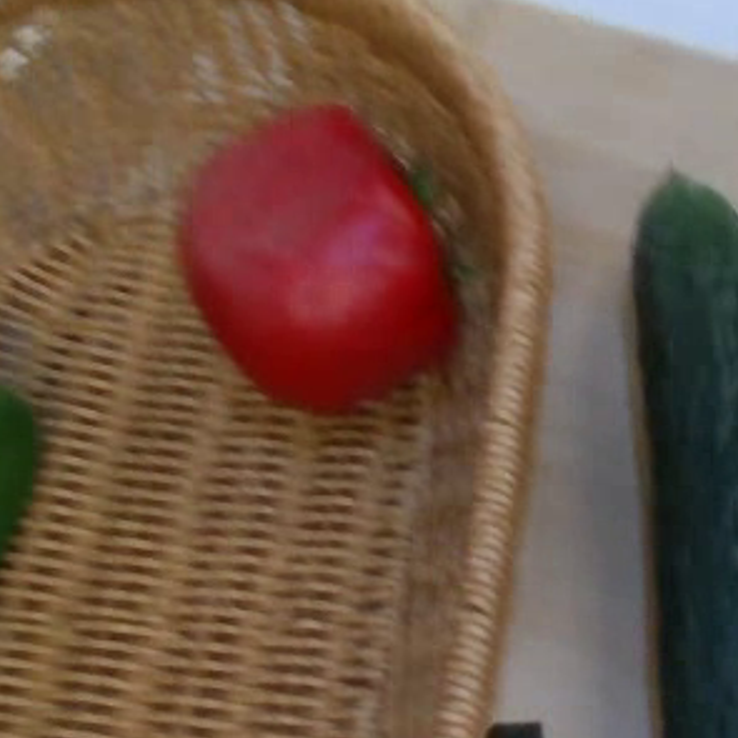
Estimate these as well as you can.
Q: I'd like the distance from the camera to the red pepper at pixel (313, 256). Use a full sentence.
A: The red pepper at pixel (313, 256) is at a depth of 370 millimetres.
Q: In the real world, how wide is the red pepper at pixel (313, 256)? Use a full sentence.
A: To grasp the red pepper at pixel (313, 256), the gripper must open about 61 millimetres.
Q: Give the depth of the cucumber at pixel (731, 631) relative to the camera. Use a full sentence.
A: The cucumber at pixel (731, 631) lies at roughly 346 millimetres from the camera.
